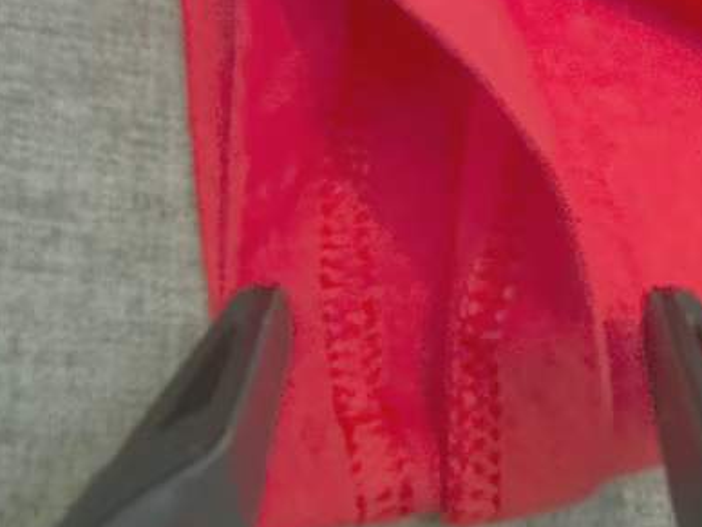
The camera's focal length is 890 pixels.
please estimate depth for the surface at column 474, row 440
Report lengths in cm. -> 10.2
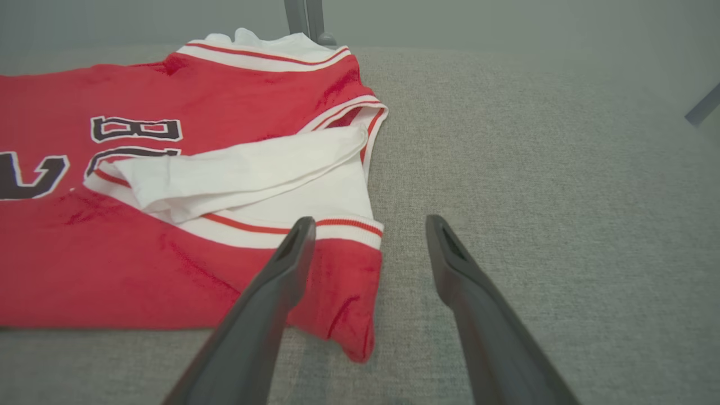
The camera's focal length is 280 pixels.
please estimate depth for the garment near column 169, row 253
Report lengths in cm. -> 13.5
